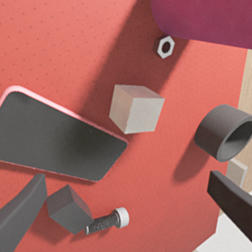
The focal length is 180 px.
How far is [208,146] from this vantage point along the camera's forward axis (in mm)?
303

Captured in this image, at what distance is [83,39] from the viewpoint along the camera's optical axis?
155 millimetres

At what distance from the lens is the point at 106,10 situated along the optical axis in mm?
153

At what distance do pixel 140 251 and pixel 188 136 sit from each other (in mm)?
379

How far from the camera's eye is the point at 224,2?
0.113 metres

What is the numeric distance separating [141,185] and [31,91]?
24.6cm

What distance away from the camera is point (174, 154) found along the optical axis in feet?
1.064

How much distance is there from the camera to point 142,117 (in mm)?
183

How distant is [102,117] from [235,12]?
0.146 metres

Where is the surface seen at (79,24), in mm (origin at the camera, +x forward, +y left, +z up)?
(148, 40, 86)

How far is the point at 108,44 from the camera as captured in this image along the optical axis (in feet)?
0.551

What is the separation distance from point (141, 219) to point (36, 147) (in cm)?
31.4

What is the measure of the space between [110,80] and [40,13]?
83 millimetres

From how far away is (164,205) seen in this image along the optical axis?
0.418 metres

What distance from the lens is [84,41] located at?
0.156 meters

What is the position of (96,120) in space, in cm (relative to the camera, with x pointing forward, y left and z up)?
(20.5, 3.4, 0.7)

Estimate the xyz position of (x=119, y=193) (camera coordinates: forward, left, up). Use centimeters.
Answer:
(30.4, 1.1, -11.6)

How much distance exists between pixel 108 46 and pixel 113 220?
26.7cm
